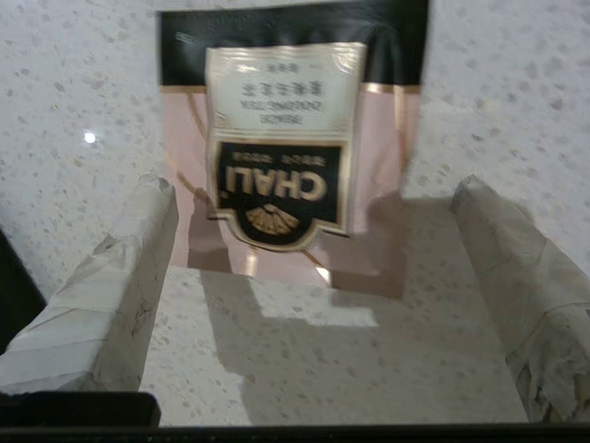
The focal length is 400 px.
- Is the camera more than 90 mm away from the spot at pixel (x=121, y=197)?
- Yes.
- Which of the spot at pixel (x=14, y=220) and the spot at pixel (x=141, y=133) is at the greater distance from the camera?
- The spot at pixel (x=14, y=220).
- Check which of the spot at pixel (x=511, y=319) and the spot at pixel (x=419, y=319) is farther from the camera.
- The spot at pixel (x=419, y=319).
